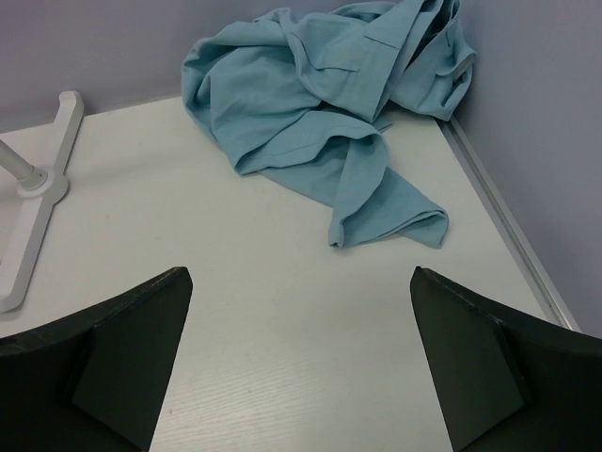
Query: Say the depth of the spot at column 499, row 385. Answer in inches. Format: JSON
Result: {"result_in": 3.2}
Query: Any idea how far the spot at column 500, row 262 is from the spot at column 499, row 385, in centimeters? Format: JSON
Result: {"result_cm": 38.3}
